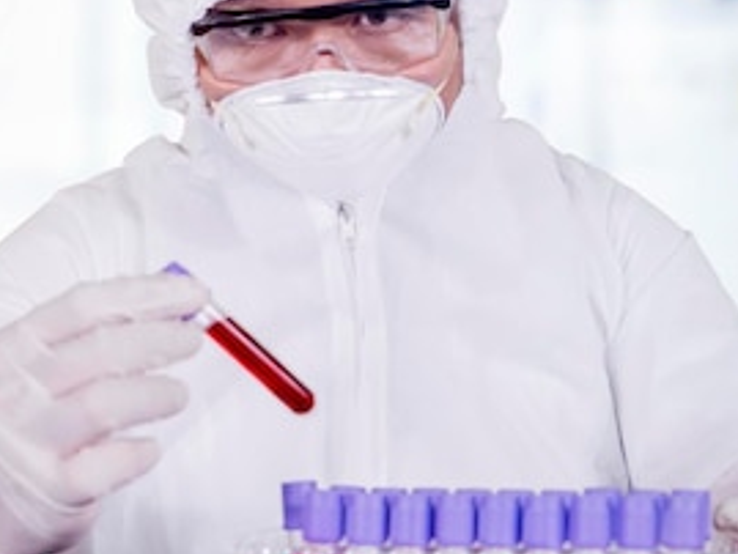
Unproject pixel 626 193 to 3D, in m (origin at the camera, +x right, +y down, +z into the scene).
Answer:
(0.22, -0.07, 1.63)

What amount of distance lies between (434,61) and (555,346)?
25 centimetres

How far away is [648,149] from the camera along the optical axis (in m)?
2.42

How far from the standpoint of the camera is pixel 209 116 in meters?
1.56

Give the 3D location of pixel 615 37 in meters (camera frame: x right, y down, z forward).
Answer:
(0.32, -0.31, 2.42)

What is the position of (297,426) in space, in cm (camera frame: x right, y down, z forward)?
(-6, 12, 149)

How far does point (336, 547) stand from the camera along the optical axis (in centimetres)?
99

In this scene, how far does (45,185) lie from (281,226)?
2.92 feet

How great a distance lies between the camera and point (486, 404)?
1515 millimetres

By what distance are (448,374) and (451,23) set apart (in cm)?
30

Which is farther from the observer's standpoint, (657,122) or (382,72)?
(657,122)

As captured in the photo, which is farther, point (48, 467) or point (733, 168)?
point (733, 168)

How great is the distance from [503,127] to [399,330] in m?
0.23

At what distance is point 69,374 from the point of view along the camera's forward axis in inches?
44.1

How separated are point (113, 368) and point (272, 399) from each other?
0.38 m

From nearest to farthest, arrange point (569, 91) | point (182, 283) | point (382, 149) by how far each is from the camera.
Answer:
point (182, 283)
point (382, 149)
point (569, 91)

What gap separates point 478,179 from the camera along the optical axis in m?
1.59

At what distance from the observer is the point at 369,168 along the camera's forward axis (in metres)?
1.45

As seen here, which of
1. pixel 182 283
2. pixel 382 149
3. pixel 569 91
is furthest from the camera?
pixel 569 91

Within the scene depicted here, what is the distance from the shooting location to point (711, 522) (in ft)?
3.51

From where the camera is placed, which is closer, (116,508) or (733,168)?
(116,508)

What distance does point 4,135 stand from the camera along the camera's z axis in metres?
2.33

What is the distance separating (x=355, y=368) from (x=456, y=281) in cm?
13
